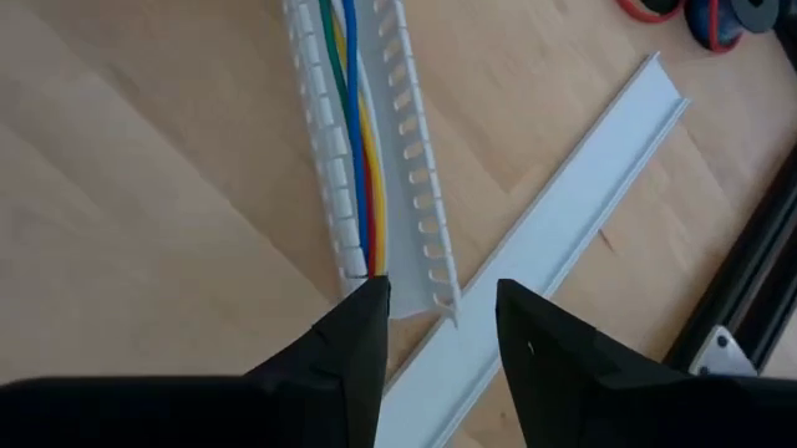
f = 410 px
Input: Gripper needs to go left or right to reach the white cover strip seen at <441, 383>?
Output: Looks like right.
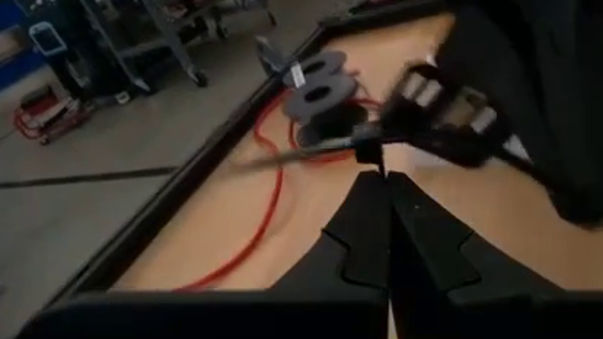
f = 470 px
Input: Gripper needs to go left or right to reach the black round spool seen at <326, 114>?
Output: Looks like left.
